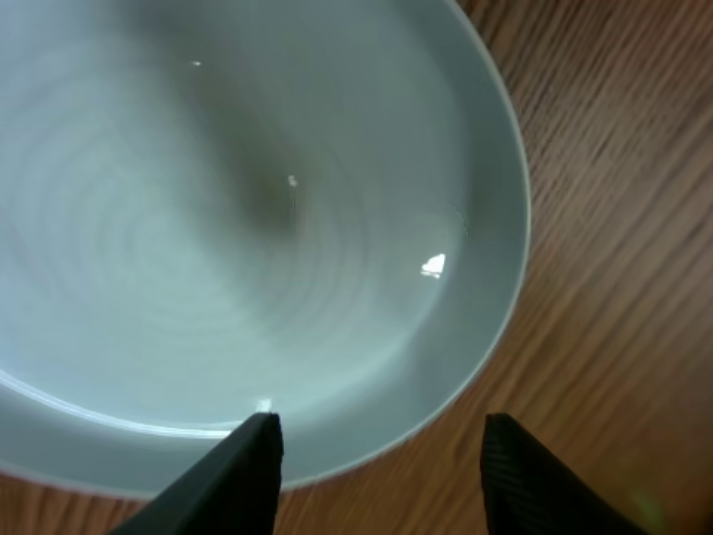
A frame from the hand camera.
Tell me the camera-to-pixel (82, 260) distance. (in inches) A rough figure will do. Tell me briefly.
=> I'd estimate 6 inches.
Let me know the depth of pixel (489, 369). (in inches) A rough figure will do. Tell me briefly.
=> Roughly 7 inches.
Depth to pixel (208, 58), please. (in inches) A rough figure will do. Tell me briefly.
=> Close to 5 inches.
